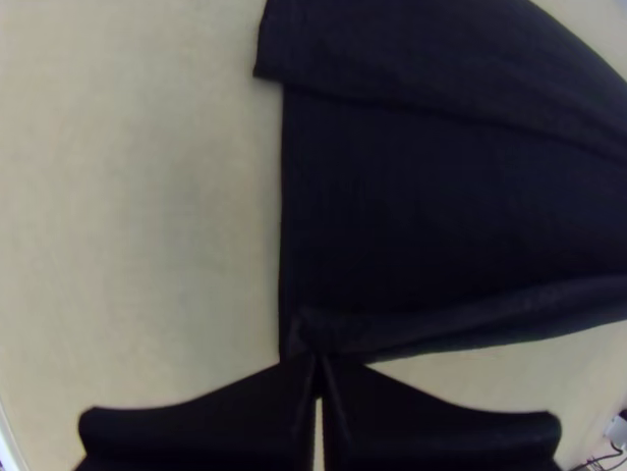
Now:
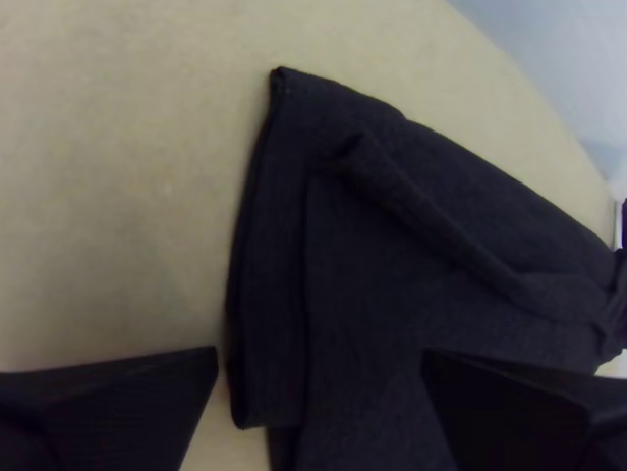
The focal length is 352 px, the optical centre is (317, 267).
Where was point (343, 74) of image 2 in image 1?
out of view
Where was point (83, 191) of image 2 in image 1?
out of view
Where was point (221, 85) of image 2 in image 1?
out of view
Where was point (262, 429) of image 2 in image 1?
[282, 99]
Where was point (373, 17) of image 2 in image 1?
out of view
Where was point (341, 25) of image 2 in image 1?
out of view
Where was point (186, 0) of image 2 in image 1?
out of view
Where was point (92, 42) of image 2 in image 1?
out of view
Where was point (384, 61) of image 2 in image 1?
out of view
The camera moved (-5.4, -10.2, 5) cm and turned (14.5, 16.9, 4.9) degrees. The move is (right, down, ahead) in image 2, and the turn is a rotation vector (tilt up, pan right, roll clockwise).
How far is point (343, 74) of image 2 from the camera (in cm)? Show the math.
Same point in image 1: out of view, so can't triangulate
Estimated depth: about 14.0 cm
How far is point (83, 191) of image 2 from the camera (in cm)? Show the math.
Same point in image 1: out of view, so can't triangulate
Estimated depth: about 8.8 cm
